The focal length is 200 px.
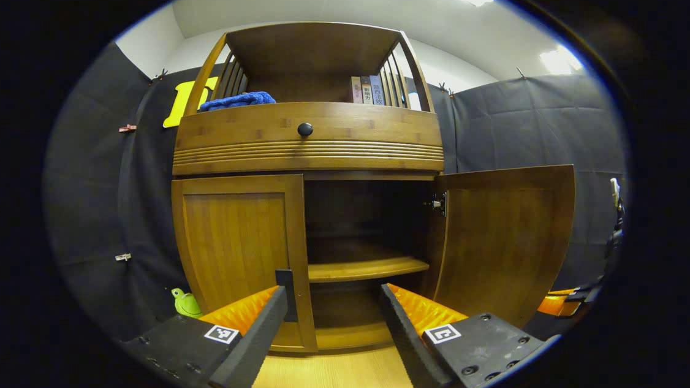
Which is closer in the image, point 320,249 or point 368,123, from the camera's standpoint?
point 368,123

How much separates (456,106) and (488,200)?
124.4cm

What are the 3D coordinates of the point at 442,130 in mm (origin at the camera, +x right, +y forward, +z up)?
(622, 1079, 457)

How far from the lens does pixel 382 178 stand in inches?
14.49

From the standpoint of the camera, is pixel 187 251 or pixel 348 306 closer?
pixel 187 251

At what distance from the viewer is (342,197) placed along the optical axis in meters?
0.74

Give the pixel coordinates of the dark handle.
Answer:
[286,284]

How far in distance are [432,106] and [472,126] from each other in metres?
0.92

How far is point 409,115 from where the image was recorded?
1.222 feet

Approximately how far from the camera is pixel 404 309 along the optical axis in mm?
102

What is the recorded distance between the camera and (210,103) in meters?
0.35

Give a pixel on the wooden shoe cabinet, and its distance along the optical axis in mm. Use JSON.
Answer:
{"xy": [309, 143], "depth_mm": 341}

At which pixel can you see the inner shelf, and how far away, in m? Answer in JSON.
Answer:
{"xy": [364, 269], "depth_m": 0.390}

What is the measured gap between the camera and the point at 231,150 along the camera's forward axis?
0.32 m

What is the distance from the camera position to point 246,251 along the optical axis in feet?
1.08

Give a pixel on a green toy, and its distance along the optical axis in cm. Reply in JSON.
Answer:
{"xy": [187, 303], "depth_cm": 36.3}

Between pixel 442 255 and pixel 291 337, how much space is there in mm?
417

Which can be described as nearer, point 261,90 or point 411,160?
point 411,160

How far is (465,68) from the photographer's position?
1174mm

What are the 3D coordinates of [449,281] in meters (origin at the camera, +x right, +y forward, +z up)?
(0.207, 0.308, -0.192)

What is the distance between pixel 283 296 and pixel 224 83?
0.71 meters
